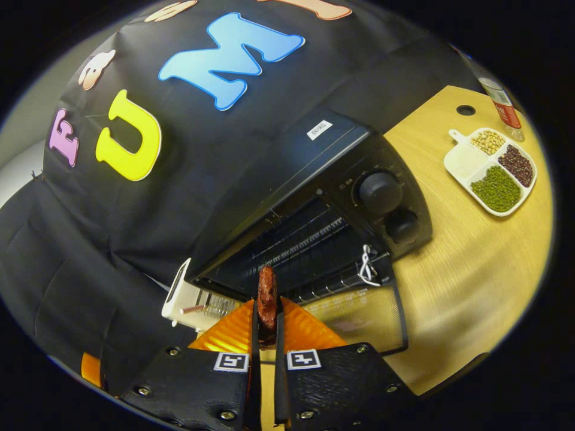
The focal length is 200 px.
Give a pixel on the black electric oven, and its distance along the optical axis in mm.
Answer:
[298,173], 156 mm

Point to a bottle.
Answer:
[502,104]

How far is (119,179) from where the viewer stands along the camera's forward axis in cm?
48.4

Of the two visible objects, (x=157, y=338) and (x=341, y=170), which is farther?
(x=157, y=338)

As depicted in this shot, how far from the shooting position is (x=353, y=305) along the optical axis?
0.694 ft

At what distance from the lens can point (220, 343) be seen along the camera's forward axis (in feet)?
0.238

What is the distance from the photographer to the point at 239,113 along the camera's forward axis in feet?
1.288

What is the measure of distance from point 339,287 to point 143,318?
1.168 meters

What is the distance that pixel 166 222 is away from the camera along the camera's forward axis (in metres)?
0.602

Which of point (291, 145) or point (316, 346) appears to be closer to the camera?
point (316, 346)

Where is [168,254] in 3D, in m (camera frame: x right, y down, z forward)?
(-0.500, 0.189, 0.684)

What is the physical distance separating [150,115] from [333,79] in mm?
493

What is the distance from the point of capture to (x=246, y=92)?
0.359m

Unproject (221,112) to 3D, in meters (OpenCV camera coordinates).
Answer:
(-0.152, -0.291, 0.390)

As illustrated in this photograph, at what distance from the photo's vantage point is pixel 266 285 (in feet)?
0.414

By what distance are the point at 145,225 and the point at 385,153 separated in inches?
31.21

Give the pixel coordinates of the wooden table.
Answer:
[466, 270]

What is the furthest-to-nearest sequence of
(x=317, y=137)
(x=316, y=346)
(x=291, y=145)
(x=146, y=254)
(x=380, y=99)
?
(x=146, y=254) > (x=380, y=99) > (x=291, y=145) > (x=317, y=137) > (x=316, y=346)

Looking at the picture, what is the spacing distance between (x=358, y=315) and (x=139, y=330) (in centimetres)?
116.5

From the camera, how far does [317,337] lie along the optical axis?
82mm
